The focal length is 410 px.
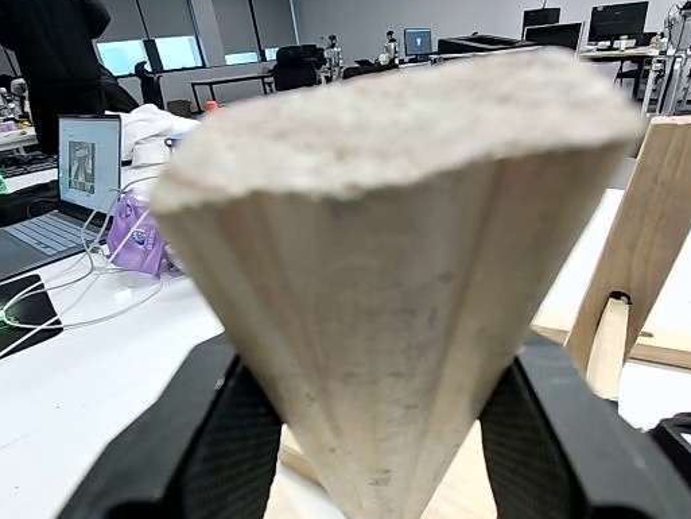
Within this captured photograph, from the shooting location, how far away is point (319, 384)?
0.065m

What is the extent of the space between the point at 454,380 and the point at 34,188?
1398mm

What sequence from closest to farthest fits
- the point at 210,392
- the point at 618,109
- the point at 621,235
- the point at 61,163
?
the point at 618,109 → the point at 210,392 → the point at 621,235 → the point at 61,163

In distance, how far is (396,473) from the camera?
91 millimetres

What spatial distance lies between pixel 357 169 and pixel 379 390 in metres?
0.038

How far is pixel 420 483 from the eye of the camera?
0.099 metres

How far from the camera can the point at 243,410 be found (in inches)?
2.67

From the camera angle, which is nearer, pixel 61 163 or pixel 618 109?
pixel 618 109

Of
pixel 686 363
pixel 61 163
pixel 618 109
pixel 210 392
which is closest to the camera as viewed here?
pixel 618 109

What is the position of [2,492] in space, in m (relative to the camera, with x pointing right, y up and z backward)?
(-0.282, -0.192, -0.334)

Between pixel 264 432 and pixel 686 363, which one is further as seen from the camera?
pixel 686 363

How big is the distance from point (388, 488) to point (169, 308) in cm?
55.5

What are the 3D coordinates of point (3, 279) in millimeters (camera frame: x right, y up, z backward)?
(-586, -38, -742)

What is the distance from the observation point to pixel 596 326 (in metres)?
0.240

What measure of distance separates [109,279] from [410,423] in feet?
2.426

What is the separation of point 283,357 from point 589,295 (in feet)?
0.785

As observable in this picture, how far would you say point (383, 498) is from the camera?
10.3cm

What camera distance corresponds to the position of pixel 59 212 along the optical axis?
3.451ft

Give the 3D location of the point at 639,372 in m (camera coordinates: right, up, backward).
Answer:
(0.271, -0.104, -0.352)

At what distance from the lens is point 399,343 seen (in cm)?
5.6

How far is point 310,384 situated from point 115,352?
525mm

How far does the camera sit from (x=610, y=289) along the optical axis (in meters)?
0.233

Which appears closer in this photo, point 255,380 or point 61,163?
point 255,380
